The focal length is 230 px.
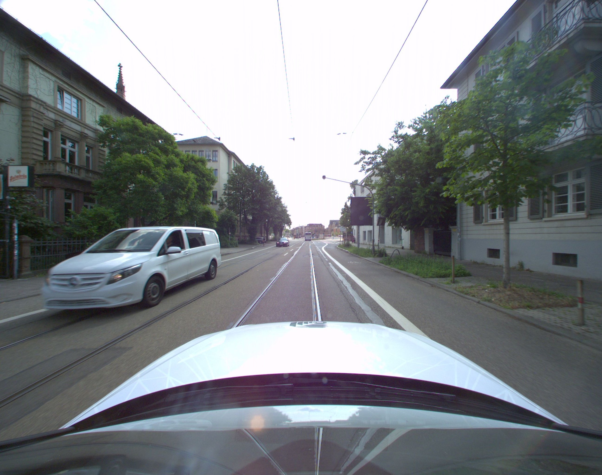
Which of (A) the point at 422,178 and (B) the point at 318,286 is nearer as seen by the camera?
(B) the point at 318,286

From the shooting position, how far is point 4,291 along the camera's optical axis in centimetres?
689

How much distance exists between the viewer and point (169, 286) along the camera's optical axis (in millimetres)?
5547

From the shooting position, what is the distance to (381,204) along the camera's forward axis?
17.7m

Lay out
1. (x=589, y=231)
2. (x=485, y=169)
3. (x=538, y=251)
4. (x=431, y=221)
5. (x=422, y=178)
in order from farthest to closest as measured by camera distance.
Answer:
(x=431, y=221)
(x=422, y=178)
(x=538, y=251)
(x=589, y=231)
(x=485, y=169)

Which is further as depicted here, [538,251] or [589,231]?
[538,251]

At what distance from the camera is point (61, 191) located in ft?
44.5

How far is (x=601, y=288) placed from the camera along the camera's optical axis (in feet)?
20.3

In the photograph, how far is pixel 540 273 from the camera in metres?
8.58

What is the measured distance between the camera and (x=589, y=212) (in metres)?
7.28

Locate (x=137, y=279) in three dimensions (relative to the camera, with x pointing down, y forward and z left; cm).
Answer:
(95, 501, 374)

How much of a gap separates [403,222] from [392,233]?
11779mm

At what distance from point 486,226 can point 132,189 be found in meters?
19.8

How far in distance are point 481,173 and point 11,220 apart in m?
15.5

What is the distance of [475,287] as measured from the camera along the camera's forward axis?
634 centimetres

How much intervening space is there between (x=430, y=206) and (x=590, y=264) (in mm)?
7213

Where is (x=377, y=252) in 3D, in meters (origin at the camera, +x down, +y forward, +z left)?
(1.28, 18.15, -5.84)

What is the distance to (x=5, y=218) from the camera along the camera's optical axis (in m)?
8.58

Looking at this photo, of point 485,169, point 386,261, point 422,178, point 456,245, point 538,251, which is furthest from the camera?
point 422,178

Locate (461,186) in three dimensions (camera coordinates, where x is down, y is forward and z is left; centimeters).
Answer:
(-128, 582, -404)

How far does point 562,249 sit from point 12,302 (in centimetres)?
1727

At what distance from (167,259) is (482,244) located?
46.3 feet

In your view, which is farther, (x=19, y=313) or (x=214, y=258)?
(x=214, y=258)
